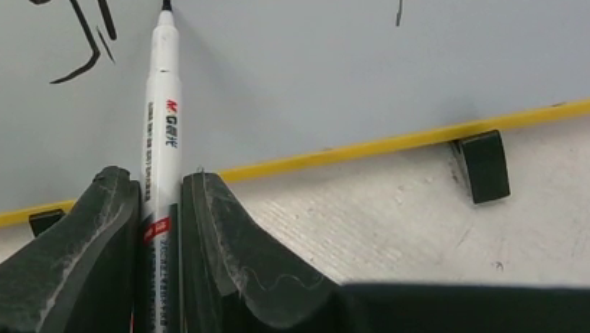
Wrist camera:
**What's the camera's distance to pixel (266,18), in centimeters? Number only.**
19.8

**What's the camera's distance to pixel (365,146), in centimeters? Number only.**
23.7

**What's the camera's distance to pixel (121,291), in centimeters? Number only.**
9.5

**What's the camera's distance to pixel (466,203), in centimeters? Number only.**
25.4

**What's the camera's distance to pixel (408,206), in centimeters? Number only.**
25.4

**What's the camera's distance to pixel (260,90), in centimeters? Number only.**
21.5

